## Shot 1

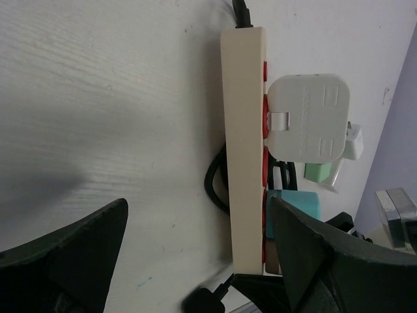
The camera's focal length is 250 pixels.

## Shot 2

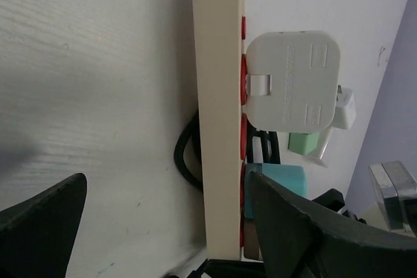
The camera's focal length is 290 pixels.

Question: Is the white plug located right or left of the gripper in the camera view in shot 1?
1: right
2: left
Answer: 1

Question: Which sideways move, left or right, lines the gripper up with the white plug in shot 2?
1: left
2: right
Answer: 2

